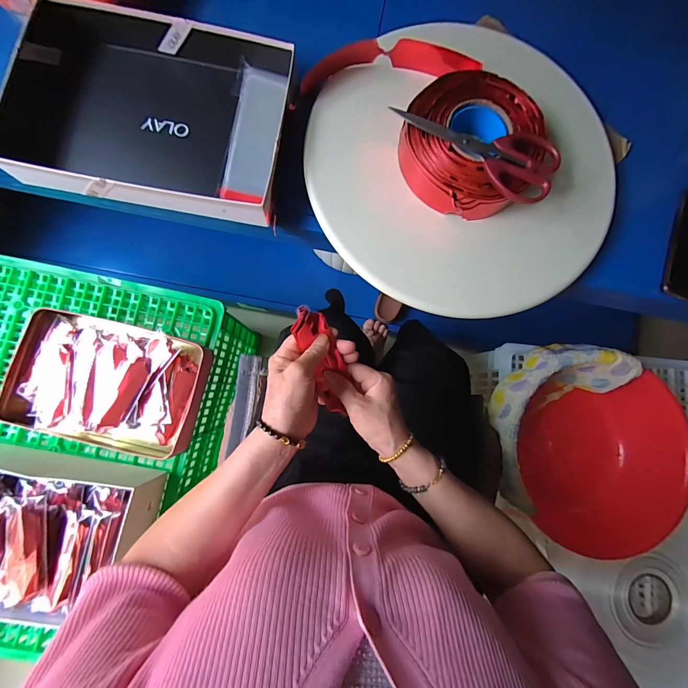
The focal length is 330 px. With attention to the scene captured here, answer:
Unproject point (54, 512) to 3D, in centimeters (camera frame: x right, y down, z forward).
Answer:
(-42.7, 24.9, 48.8)

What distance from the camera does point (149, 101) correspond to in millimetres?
433

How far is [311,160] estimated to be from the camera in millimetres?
419

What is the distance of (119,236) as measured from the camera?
857 mm

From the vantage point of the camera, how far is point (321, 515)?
0.31 metres

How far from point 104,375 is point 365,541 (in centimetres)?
53.6

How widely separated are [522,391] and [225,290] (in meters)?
0.75

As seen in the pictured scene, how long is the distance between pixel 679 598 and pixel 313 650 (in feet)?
2.69

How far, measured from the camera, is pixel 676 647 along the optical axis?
59.7cm

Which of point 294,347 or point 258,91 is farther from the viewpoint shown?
point 258,91

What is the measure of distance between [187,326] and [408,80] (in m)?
0.54

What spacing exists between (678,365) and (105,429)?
3.727ft

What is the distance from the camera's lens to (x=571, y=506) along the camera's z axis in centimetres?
57.6

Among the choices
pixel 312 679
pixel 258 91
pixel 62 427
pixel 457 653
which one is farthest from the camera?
pixel 62 427

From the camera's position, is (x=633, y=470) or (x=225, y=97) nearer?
(x=225, y=97)

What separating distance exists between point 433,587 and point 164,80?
0.64 m

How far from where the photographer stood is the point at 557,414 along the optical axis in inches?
25.79

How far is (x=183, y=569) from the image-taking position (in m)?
0.29

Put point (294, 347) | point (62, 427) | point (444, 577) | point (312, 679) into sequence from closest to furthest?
point (312, 679) < point (444, 577) < point (294, 347) < point (62, 427)

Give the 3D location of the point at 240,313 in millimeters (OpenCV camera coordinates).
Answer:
(-305, -88, 971)

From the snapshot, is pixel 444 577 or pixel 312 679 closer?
pixel 312 679

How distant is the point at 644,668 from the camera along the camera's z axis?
0.58m

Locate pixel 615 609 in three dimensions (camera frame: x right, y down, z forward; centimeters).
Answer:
(49.5, 48.4, 60.2)
